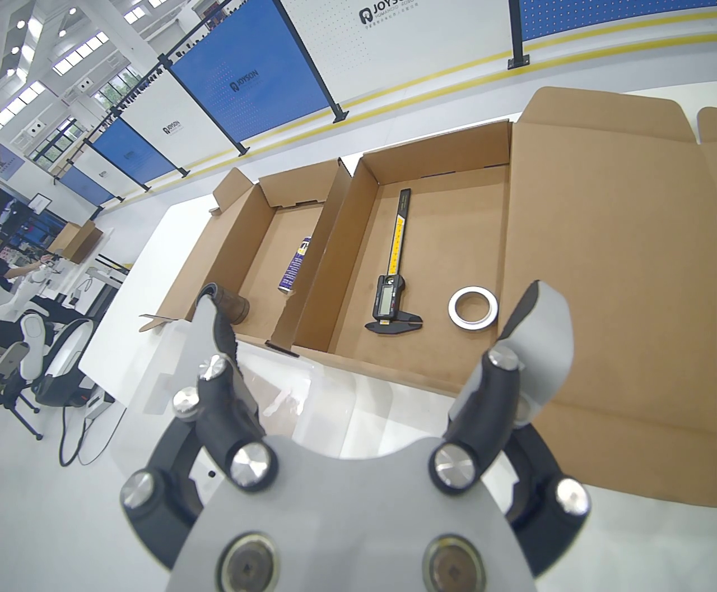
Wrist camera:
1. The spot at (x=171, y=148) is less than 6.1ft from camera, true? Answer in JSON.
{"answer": false}
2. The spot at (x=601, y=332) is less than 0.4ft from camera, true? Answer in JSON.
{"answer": false}
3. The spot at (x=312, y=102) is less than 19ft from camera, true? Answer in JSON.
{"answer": true}
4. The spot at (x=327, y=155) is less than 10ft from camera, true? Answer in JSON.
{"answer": true}
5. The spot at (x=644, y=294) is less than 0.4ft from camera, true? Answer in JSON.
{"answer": false}
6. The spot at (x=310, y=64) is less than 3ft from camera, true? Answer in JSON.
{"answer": false}
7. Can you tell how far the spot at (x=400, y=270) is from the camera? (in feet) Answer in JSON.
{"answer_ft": 1.2}
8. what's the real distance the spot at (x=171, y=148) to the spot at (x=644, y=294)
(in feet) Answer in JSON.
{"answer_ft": 16.3}
